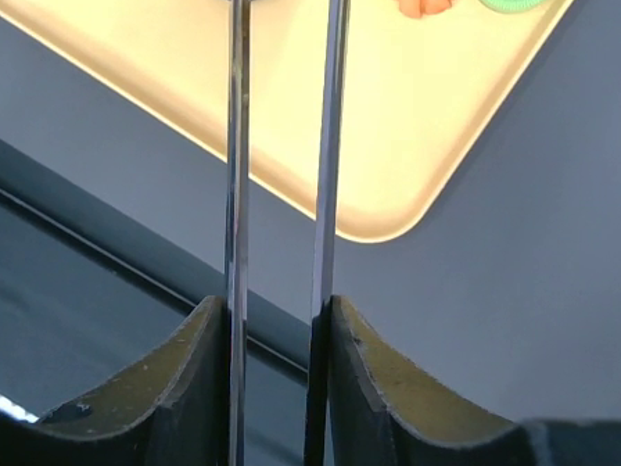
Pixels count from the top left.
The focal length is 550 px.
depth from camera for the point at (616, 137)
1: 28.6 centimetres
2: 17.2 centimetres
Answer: 1
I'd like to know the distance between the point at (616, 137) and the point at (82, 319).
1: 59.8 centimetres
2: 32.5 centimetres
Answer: 2
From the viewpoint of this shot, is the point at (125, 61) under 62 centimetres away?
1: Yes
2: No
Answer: 1
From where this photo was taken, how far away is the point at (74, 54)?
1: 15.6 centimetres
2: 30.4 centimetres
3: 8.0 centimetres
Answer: 2
